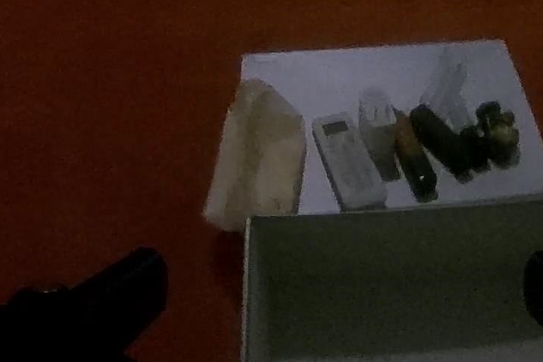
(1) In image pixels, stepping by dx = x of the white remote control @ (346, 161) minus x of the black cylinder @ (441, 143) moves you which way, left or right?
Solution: left
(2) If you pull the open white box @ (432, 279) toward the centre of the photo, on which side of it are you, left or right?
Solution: left
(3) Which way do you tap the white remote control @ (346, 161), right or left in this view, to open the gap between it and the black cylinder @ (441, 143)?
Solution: left
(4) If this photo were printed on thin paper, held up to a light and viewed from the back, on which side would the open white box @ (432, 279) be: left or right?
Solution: left
